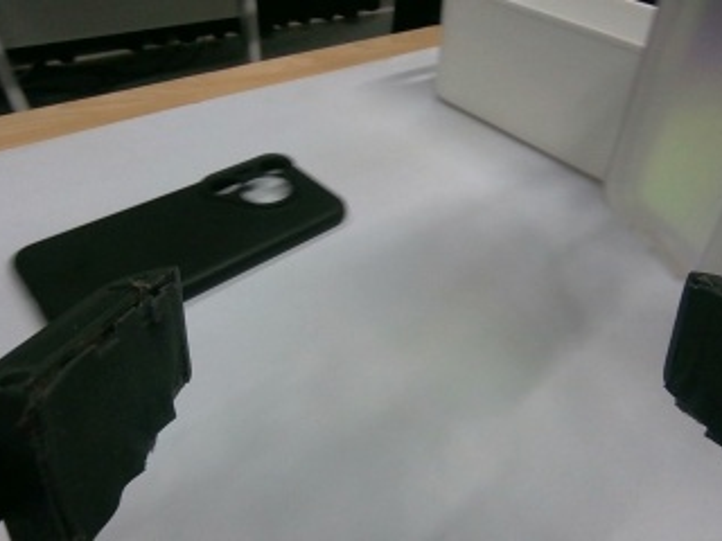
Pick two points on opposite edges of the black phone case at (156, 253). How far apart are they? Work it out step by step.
True span ~ 15.9 cm
Endpoints: (36, 300), (324, 188)
Apparent span = sqrt((324 - 36)**2 + (300 - 188)**2) = 309 px
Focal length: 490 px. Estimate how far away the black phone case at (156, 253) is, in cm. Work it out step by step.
Depth = focal length * true span / apparent span = 490 * 15.9 / 309 = 25.2 cm
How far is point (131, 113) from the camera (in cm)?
41.0
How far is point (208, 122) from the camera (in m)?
0.368
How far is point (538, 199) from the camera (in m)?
0.332
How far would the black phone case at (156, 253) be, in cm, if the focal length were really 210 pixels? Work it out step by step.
Depth = focal length * true span / apparent span = 210 * 15.9 / 309 = 10.8 cm
